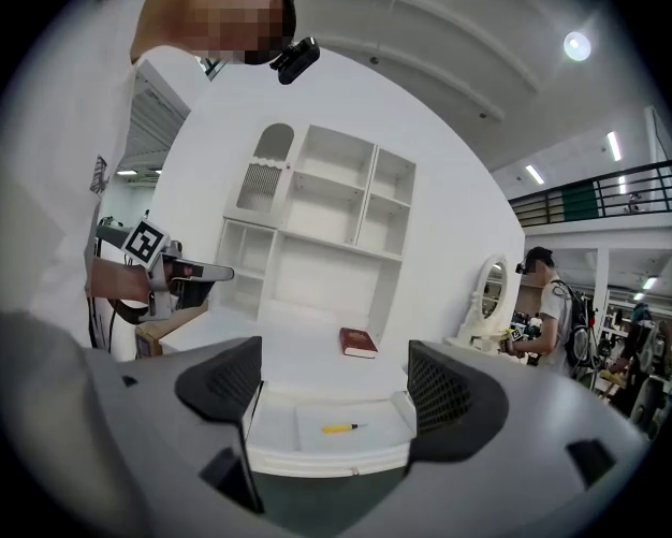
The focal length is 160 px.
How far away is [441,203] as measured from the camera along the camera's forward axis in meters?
1.105

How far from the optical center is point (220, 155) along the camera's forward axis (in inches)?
34.60

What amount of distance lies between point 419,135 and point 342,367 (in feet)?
5.705

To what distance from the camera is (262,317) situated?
2.662 feet

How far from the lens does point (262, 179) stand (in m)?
0.712

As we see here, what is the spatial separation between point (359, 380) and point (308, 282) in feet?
2.175

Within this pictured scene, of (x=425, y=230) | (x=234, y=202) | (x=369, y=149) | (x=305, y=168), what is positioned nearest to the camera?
(x=234, y=202)

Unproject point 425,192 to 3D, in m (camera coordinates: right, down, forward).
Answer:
(0.687, -0.577, 1.080)

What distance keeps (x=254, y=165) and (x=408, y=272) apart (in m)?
1.158

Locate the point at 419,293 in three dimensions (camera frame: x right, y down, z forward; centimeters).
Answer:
(61.8, 18.5, 112.8)

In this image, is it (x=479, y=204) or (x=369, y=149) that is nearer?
(x=369, y=149)

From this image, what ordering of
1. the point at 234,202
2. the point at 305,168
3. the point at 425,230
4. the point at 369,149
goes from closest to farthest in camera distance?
the point at 234,202, the point at 369,149, the point at 305,168, the point at 425,230

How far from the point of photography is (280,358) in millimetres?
585

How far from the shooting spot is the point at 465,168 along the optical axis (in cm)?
113.2

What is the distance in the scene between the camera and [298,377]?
510 mm

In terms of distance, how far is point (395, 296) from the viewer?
887 millimetres

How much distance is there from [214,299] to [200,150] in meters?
1.154

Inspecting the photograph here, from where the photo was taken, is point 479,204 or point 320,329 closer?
point 320,329

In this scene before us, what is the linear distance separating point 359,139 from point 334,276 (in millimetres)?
865

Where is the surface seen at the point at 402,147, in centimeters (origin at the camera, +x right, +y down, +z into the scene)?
(52.0, -94.1, 103.5)

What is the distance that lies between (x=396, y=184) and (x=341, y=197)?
17.60 inches

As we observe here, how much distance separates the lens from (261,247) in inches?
39.08
